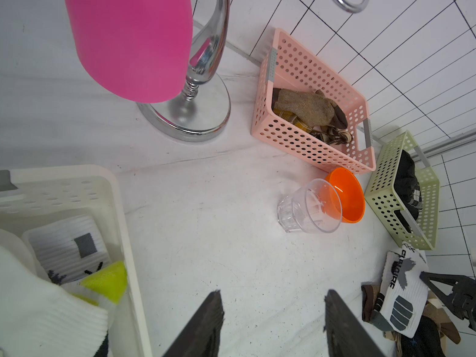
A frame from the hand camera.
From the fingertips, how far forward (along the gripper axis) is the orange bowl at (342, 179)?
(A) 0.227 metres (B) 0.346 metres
B
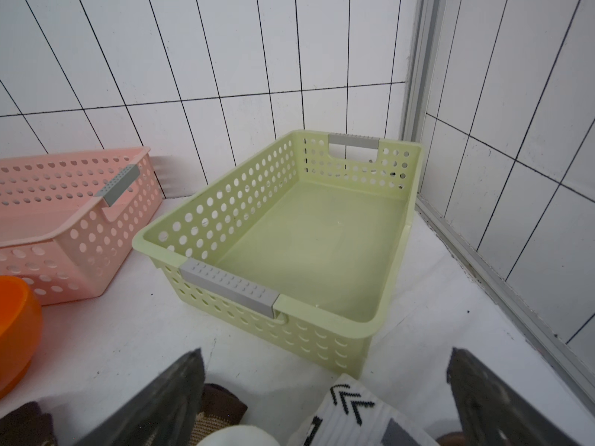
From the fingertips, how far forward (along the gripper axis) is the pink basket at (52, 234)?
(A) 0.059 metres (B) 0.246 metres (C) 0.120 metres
C
